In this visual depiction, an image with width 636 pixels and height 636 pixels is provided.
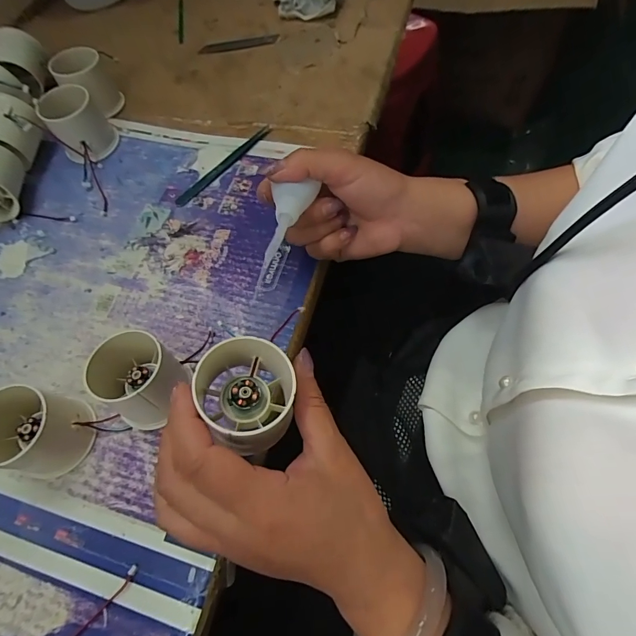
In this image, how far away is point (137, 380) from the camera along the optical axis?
0.266 meters

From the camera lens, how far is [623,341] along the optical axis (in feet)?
0.586

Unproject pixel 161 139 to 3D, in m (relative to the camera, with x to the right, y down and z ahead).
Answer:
(-0.167, -0.190, 0.417)

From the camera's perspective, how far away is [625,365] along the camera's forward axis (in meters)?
0.174

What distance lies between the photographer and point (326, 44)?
469mm

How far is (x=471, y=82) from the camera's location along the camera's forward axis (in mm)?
1159

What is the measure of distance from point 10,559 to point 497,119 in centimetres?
158.1

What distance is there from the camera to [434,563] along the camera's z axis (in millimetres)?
223

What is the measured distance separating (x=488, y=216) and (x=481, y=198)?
0.048 ft

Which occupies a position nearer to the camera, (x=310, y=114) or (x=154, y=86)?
(x=310, y=114)

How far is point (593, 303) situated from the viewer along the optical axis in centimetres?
19.5

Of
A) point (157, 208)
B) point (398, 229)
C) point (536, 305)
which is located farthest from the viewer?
point (157, 208)

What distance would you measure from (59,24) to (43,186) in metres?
0.302

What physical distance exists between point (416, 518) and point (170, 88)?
1.641ft

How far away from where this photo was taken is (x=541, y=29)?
3.832ft

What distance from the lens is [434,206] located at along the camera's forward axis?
0.288m

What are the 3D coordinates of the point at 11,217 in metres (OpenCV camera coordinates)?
(-0.293, -0.096, 0.374)

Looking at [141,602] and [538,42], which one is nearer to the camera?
[141,602]

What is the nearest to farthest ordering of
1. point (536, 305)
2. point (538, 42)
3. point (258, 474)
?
1. point (258, 474)
2. point (536, 305)
3. point (538, 42)

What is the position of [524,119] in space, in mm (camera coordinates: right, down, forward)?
(734, -704, 1391)

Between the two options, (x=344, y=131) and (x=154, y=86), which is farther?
(x=154, y=86)

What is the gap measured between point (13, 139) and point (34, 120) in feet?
0.089

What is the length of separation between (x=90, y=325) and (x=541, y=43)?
1509mm
